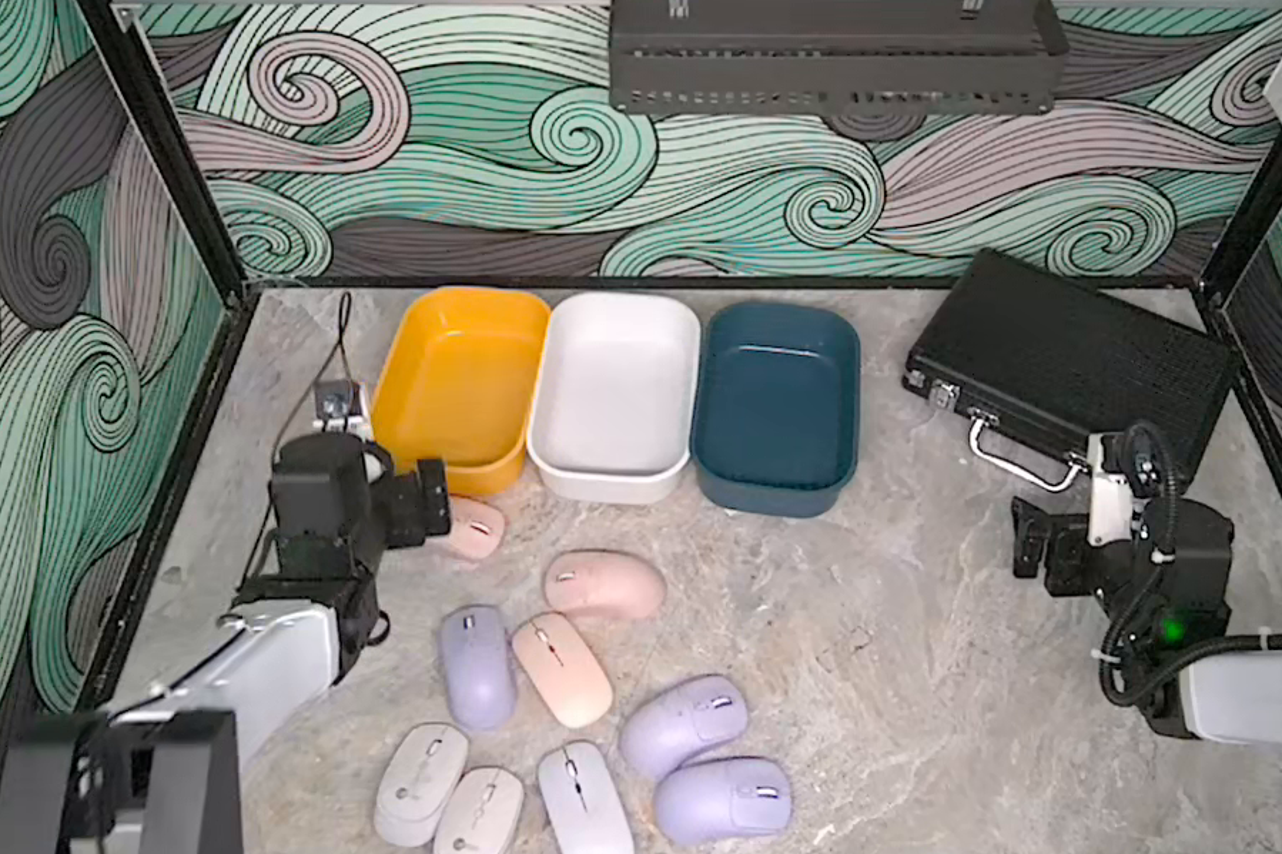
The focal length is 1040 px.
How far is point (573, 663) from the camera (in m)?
0.92
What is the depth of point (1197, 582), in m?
0.72
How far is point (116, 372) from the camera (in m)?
1.04
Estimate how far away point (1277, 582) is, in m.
0.98
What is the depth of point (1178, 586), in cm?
72.5
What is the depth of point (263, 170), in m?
1.16
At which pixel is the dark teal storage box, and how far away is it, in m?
(777, 387), 1.129 m
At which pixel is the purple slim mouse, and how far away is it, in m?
(477, 643), 0.904 m
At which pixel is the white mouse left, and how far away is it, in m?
(424, 762), 0.849 m
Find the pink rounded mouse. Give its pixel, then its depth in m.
(613, 588), 0.960 m
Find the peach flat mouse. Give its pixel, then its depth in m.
(556, 659), 0.906 m
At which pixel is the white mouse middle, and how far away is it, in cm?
(482, 813), 82.6 cm
